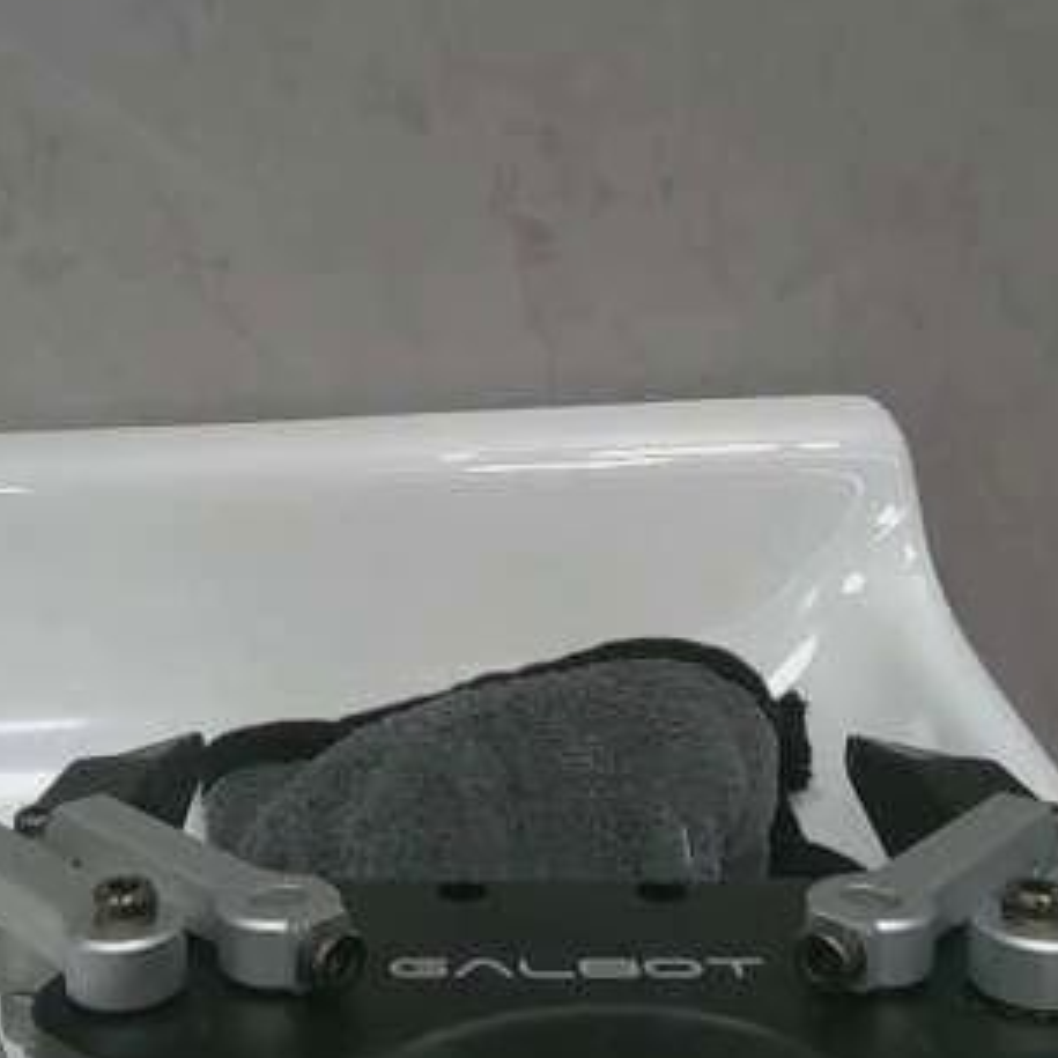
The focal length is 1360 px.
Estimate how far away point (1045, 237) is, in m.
0.305
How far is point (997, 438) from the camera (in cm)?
32.6
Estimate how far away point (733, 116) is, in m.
0.285
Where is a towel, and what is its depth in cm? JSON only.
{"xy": [532, 764], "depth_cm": 22.2}
